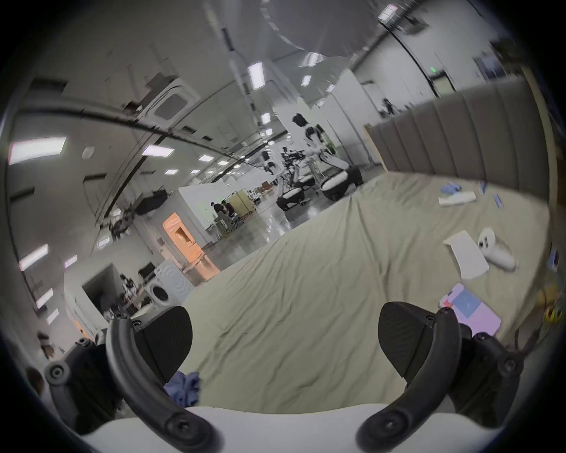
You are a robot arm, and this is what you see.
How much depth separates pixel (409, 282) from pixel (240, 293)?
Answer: About 0.479 m
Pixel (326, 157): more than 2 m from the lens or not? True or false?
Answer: True
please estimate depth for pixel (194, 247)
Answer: About 7.540 m
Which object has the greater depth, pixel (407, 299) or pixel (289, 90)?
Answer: Pixel (289, 90)
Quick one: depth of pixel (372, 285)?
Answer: About 0.386 m
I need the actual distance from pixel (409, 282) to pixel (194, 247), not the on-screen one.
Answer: About 8.646 m
